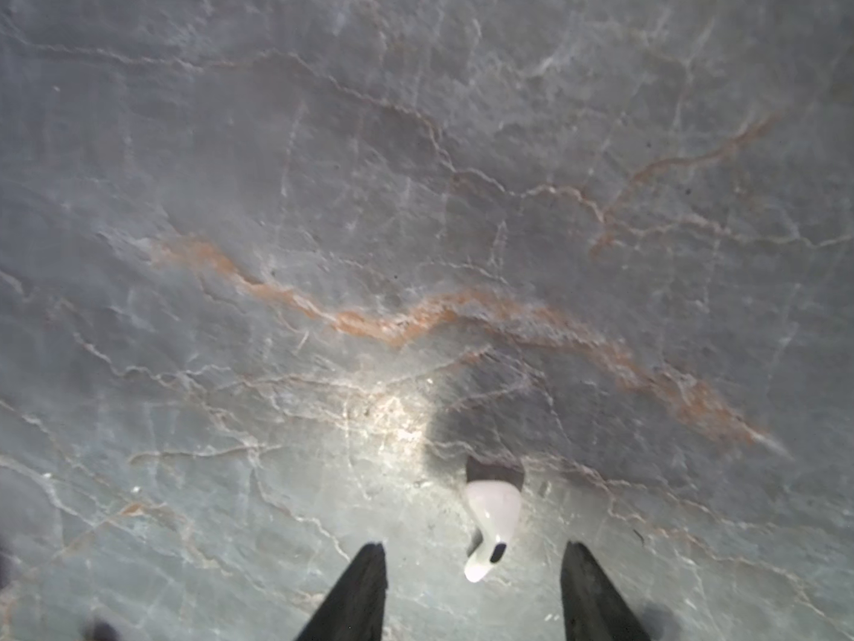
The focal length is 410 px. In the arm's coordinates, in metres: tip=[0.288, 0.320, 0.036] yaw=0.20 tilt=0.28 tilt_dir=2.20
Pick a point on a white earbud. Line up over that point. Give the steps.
White earbud: pixel (492, 495)
Going straight down, the gripper lands at: (479, 517)
Gap right in the image ~ 0.003 m
Gap up in the image ~ 0.005 m
Image right, in the arm's axes = (cos(yaw), sin(yaw)) = (cos(0.20), sin(0.20)) = (0.980, 0.199)
Image up, in the arm's axes = (-sin(yaw), cos(yaw)) = (-0.199, 0.980)
Move = gap right * image right + gap up * image up = 0.003 * (0.980, 0.199) + 0.005 * (-0.199, 0.980) = (0.002, 0.005) m
Target = tip + move = (0.288, 0.320) + (0.002, 0.005) = (0.290, 0.325) m
Distance to move = sqrt(0.002**2 + 0.005**2) = 0.005 m
Lined up before moving (within 0.02 m)? 0.005 < 0.02, so yes
